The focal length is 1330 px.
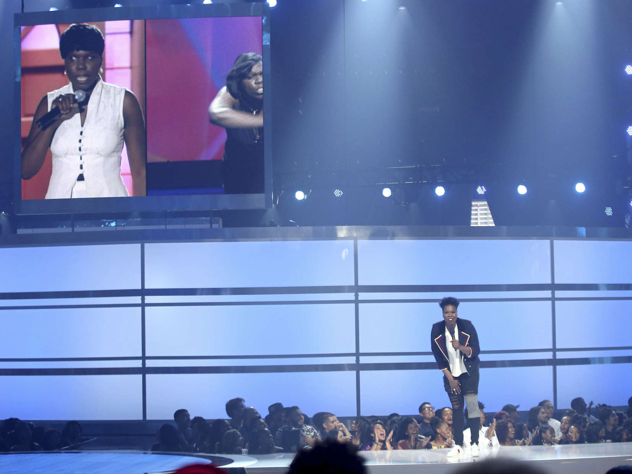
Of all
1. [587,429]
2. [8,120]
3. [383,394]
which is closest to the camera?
[587,429]

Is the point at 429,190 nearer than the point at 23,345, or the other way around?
the point at 23,345

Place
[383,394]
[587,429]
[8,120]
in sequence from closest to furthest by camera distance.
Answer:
[587,429]
[383,394]
[8,120]

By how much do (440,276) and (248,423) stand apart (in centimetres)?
381

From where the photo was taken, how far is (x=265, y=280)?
1608 cm

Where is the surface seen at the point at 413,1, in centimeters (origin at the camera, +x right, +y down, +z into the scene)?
(181, -439, 2478)

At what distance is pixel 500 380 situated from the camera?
16.0m

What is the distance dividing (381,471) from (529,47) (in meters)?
16.0

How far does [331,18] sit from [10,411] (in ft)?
36.7

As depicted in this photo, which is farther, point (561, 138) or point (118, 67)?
point (561, 138)

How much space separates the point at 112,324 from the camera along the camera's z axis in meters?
16.3

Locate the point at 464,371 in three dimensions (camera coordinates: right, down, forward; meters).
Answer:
(1.42, 1.29, 12.67)

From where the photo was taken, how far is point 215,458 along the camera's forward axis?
10578 mm

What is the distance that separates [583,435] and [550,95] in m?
12.8

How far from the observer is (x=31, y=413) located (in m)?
16.4

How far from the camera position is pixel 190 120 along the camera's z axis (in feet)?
56.9

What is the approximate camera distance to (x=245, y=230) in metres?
16.1

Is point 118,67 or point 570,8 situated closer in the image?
point 118,67

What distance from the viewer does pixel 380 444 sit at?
42.5ft

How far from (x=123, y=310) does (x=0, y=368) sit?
1.74 m

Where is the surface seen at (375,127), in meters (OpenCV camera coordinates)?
(1.13, -2.07, 25.21)

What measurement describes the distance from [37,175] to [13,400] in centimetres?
307

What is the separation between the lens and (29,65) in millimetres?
17850
